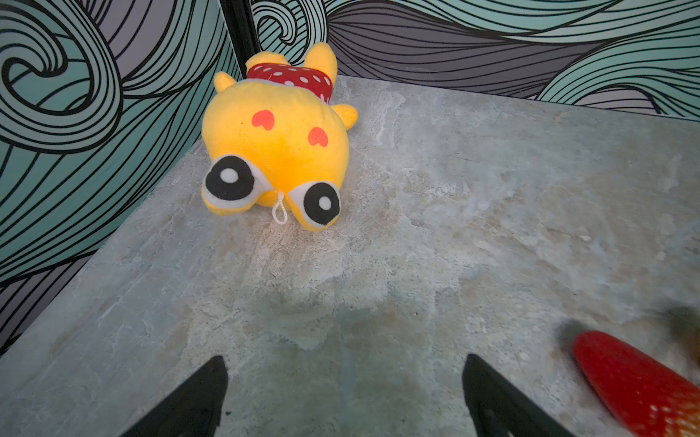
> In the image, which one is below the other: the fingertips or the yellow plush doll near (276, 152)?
the fingertips
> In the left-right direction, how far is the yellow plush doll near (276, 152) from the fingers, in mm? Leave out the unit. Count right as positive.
-46
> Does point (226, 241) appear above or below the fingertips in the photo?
above
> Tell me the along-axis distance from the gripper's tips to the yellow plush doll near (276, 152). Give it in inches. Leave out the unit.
4
